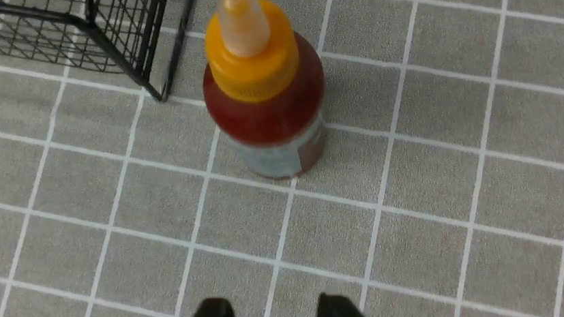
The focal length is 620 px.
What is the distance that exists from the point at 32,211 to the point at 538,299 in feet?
0.932

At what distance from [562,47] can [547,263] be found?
0.121 m

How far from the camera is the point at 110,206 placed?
0.352 meters

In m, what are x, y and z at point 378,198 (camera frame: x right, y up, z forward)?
(0.054, -0.022, 0.345)

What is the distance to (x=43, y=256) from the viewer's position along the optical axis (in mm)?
349

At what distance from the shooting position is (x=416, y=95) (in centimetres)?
35.6

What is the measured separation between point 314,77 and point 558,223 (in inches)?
6.70

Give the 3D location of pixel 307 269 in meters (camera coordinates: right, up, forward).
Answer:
(0.014, -0.061, 0.339)

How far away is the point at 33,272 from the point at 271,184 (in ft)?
0.477

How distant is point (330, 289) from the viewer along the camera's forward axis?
1.105 ft

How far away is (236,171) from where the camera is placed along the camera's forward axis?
0.352 m

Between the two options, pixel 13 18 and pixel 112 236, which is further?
pixel 13 18

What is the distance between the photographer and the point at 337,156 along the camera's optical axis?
351 mm

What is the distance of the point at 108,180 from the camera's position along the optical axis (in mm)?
355

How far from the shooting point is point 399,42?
0.363 m

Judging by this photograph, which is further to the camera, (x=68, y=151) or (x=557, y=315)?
(x=68, y=151)

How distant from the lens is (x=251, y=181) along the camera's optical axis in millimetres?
351

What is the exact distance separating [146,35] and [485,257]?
0.215 m

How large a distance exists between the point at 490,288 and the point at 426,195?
0.059m

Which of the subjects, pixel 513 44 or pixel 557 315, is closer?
pixel 557 315

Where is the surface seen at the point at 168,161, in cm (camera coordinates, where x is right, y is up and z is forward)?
(-6.6, -0.2, 35.6)
